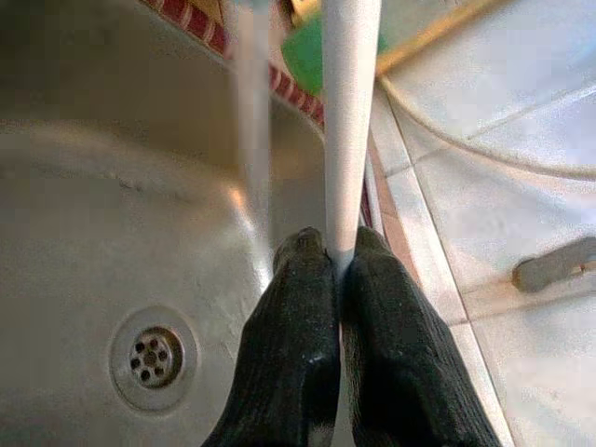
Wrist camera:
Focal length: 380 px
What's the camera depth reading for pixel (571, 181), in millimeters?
355
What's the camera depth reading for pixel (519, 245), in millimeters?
372
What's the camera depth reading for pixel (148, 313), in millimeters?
319
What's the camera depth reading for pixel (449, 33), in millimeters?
431
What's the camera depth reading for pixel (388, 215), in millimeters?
422
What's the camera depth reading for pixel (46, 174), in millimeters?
294
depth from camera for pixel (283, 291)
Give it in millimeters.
67
